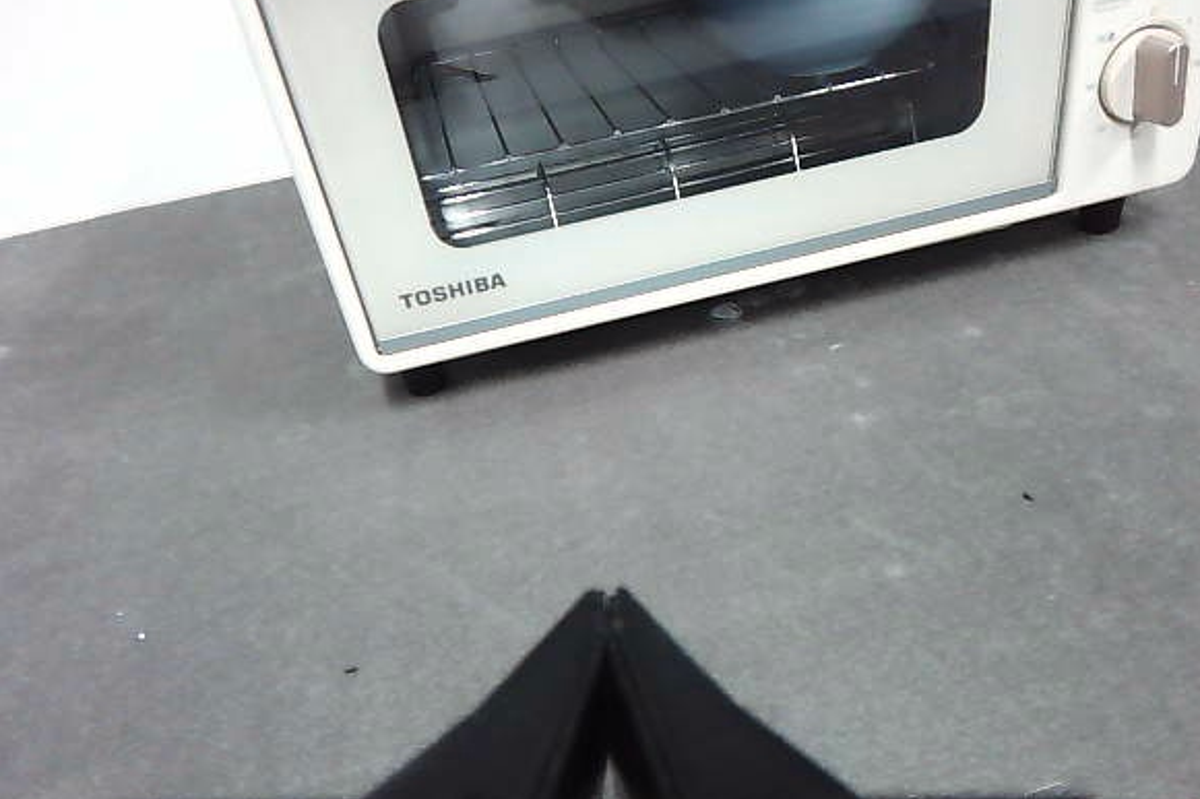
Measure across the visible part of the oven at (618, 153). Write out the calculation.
Actual size ≈ 36.4 cm
Opposite edges: (292, 153), (1194, 153)
Size in pixels = 1194 - 292 = 902 px
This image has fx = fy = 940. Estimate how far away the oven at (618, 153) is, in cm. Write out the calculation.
Depth = focal length · actual size / size in pixels = 940 · 36.4 / 902 = 37.9 cm
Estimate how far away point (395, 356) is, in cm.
37.4
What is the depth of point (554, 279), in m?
0.372
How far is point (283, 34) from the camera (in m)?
0.302
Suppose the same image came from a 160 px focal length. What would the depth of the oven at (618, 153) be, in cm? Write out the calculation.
Depth = focal length · actual size / size in pixels = 160 · 36.4 / 902 = 6.5 cm
